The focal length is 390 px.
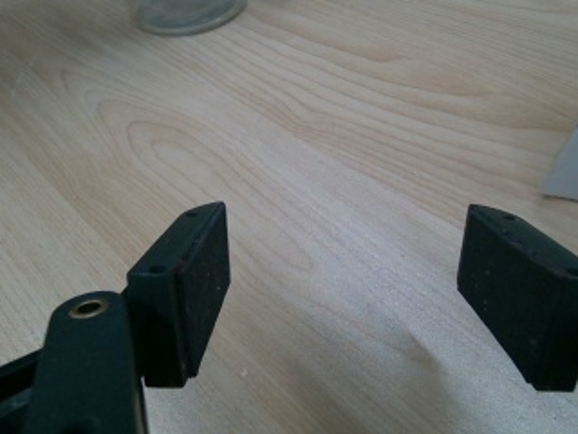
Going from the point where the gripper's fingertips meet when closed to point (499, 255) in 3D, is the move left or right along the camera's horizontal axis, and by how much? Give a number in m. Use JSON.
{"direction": "right", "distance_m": 0.029}

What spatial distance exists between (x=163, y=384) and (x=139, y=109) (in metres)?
0.168

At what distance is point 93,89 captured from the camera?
0.732 ft

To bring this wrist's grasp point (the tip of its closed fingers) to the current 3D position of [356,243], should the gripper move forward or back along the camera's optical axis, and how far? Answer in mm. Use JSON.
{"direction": "forward", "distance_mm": 31}

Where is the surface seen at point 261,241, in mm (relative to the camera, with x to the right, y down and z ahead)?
(-10, 9, 148)

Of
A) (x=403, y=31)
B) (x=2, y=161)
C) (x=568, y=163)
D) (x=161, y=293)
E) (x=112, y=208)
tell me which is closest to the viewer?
(x=161, y=293)

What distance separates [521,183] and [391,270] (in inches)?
2.66

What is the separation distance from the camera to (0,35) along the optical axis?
10.80 inches

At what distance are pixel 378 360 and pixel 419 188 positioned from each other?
71 millimetres

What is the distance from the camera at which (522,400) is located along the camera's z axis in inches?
4.16

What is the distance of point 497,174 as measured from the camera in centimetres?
15.5

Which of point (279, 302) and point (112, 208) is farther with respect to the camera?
point (112, 208)

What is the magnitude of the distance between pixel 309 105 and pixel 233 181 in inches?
2.29

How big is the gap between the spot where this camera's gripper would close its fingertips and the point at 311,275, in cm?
3.0

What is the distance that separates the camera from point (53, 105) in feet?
0.714

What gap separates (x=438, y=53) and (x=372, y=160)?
0.090 meters

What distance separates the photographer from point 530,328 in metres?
0.071

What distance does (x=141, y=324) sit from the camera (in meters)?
0.071

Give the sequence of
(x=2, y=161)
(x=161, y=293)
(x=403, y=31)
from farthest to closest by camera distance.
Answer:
(x=403, y=31), (x=2, y=161), (x=161, y=293)

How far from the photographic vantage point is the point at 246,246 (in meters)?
0.148

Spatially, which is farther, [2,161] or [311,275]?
[2,161]

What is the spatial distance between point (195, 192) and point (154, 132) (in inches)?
1.91

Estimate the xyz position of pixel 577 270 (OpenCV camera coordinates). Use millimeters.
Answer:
(50, 9, 65)

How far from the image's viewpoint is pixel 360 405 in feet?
0.362

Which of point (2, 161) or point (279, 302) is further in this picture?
point (2, 161)

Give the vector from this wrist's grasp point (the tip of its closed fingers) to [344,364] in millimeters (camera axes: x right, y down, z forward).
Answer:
(1, 38, 6)

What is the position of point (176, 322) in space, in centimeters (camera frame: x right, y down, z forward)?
(-2.0, 1.9, 7.1)
